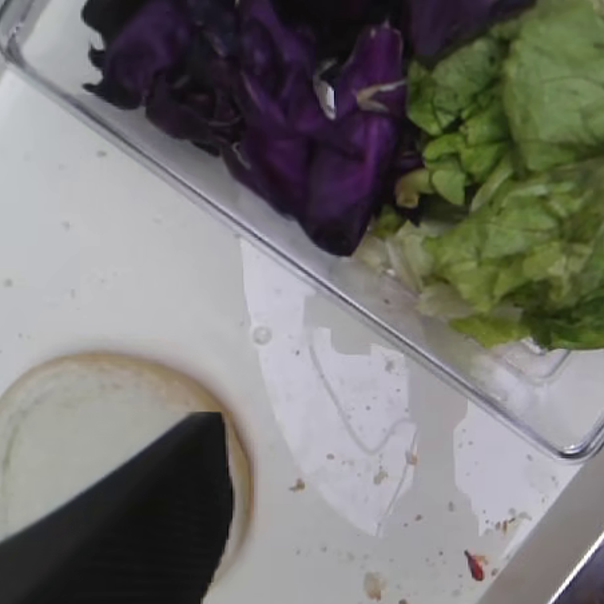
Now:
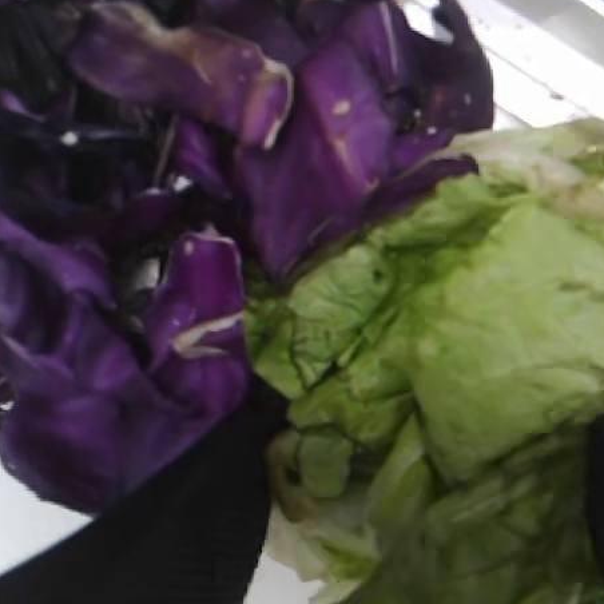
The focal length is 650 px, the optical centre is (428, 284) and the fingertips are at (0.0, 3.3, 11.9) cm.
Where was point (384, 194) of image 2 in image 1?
[502, 4]
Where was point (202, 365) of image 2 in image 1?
[368, 120]
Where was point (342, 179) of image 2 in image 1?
out of view
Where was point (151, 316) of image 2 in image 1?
[338, 83]
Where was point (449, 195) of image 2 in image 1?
[543, 4]
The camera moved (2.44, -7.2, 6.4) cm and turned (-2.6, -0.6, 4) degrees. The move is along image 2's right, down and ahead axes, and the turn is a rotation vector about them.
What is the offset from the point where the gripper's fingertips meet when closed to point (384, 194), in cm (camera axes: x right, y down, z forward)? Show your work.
Match in image 1: (502, 4)
Lens distortion: small
Corrected for the turn = (502, 4) rotated by (2.6, 0.6, -4) degrees = (489, -37)
Disparity in y = -37 - 194 = -231 px
Pixels from centre = -37 - 284 = -321 px
Depth = (focal length × move down - pixels from centre × move ahead) / disparity = (650 × (-7.2) - (-321) × 6.4) / (-231) = (-4680 - (-2054.4)) / (-231) = -2625.6 / (-231) = 11.4 cm
Right of the camera = (x - centre x) × depth / focal length = (384 - 428) × 11.4 / 650 = -0.8 cm
Down from the camera = (y - centre y) × depth / focal length = (194 - 284) × 11.4 / 650 = -1.6 cm
Offset = (right, down, depth) - fingertips = (-0.8, -1.6, 11.4) - (0.0, 3.3, 11.9) = (-0.8, -4.9, -0.5) cm
If I closed now, would that point be between the fingertips? no
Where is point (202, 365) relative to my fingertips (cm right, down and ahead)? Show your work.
Match in image 1: (368, 120)
Lens distortion: small
Corrected for the turn = (368, 120) rotated by (2.6, 0.6, -4) degrees = (362, 93)
Disparity in y = 93 - 365 = -272 px
Pixels from centre = 93 - 284 = -191 px
Depth = (focal length × move down - pixels from centre × move ahead) / disparity = (650 × (-7.2) - (-191) × 6.4) / (-272) = (-4680 - (-1222.4)) / (-272) = -3457.6 / (-272) = 12.7 cm
Right of the camera = (x - centre x) × depth / focal length = (202 - 428) × 12.7 / 650 = -4.4 cm
Down from the camera = (y - centre y) × depth / focal length = (365 - 284) × 12.7 / 650 = 1.6 cm
Offset = (right, down, depth) - fingertips = (-4.4, 1.6, 12.7) - (0.0, 3.3, 11.9) = (-4.4, -1.7, 0.8) cm
If I closed now, would that point be between the fingertips? maybe
